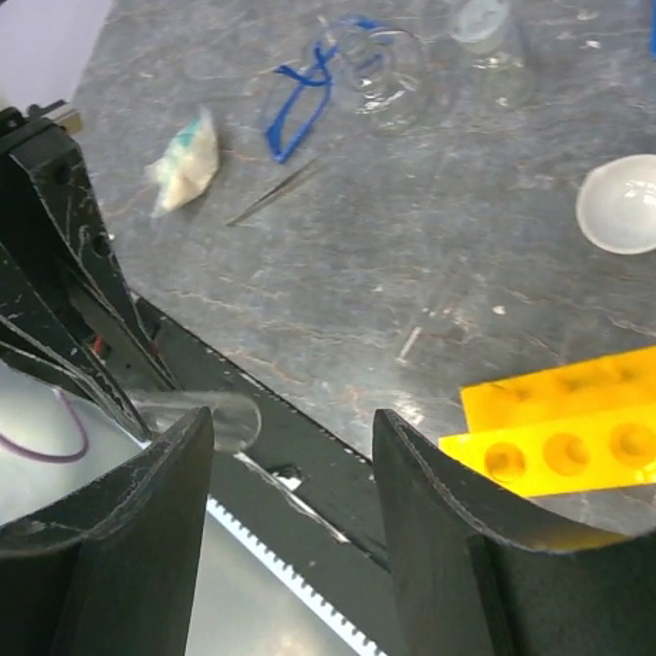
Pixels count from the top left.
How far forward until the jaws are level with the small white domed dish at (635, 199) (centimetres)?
Around 22.0 cm
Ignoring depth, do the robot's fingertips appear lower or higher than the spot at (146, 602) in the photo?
Higher
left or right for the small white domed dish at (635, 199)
Right
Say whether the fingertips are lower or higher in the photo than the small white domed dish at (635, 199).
Lower
